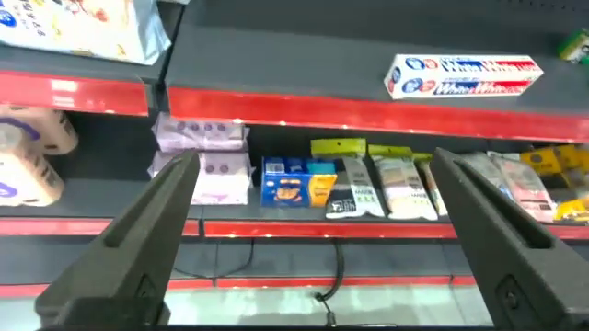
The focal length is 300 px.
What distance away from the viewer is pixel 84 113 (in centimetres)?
79.3

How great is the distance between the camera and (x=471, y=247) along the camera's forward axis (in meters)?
0.102

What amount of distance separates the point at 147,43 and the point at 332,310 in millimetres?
1055

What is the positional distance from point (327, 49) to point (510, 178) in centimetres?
69.7

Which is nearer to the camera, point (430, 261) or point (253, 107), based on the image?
point (253, 107)

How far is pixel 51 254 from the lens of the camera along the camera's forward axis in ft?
2.950

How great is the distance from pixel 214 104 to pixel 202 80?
32mm

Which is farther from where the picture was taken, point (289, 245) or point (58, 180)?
point (289, 245)

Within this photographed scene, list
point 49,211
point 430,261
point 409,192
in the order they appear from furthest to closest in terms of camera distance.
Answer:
point 430,261 → point 409,192 → point 49,211

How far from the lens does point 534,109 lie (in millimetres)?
433

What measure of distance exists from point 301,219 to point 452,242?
812mm

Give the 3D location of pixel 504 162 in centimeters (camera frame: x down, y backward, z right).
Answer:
(-3.4, -85.4, 60.6)

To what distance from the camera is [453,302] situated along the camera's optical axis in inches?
47.85

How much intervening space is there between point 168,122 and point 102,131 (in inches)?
8.56

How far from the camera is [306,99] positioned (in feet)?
1.254

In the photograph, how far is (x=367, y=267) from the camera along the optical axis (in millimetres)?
1102

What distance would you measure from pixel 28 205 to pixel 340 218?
677 mm

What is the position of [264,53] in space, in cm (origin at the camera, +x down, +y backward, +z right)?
(-16.5, -41.2, -3.9)

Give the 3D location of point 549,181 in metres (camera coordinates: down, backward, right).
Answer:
(0.021, -0.898, 0.773)

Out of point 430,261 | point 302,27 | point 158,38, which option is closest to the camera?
point 158,38

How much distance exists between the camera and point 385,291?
46.75 inches

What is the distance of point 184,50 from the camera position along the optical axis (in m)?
0.394

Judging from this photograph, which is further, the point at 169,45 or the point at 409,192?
the point at 409,192
